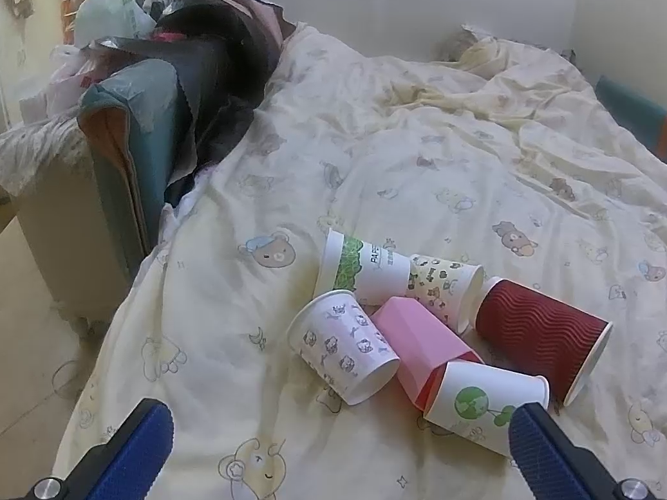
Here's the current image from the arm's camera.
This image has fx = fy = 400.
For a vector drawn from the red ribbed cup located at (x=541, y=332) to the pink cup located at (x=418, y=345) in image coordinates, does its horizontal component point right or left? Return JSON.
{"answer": "left"}

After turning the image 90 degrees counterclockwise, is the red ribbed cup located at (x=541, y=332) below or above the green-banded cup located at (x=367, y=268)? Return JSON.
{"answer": "above"}

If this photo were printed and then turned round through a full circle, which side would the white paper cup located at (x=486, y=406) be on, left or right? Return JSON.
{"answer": "right"}

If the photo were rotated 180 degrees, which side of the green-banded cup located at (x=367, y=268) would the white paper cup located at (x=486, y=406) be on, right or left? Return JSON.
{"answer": "left"}

